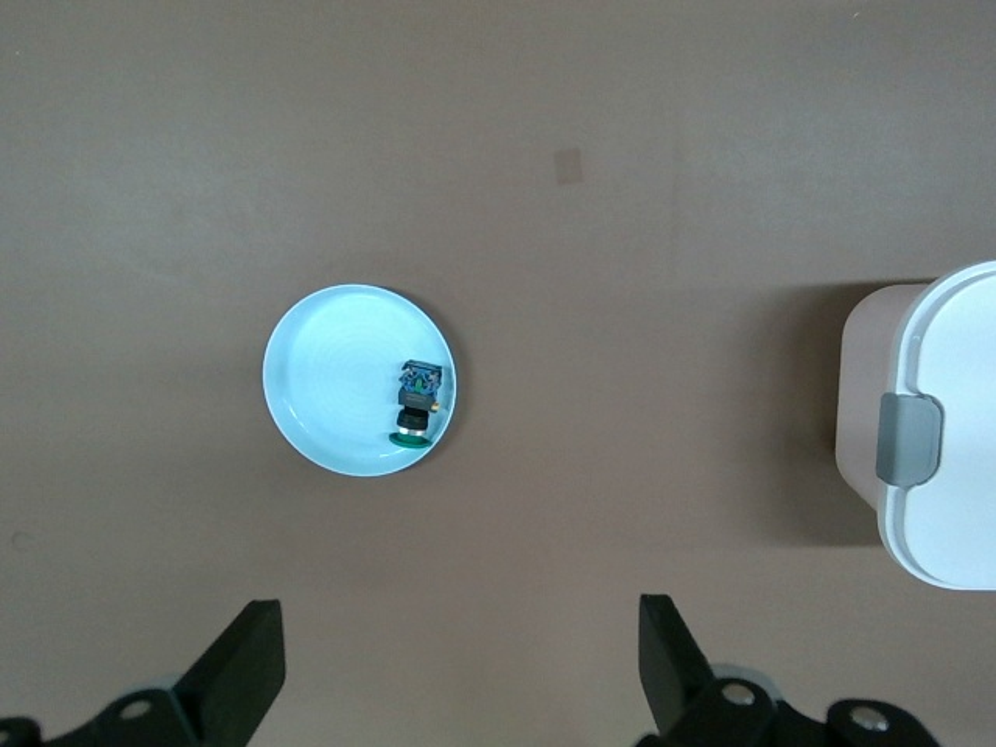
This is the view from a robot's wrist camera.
Operator: Sideways, where's the box located at (942, 452) compared to the fingertips? Report lengths in m. No need to be exact.
Robot: 0.31 m to the right
Operator: Give the along-axis distance from the fingertip plane to the box located at (942, 452). Report lengths in m. No need to be exact.
Robot: 0.25 m
